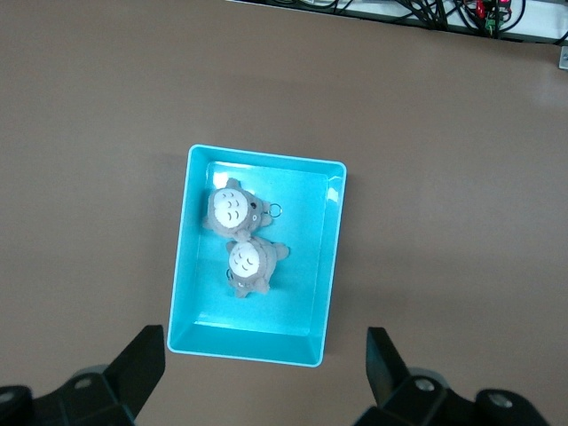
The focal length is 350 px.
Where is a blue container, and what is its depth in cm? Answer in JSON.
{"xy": [293, 306], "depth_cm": 63.5}
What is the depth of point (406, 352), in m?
0.645
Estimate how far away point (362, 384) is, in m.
0.644
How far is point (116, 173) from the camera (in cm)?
61.7
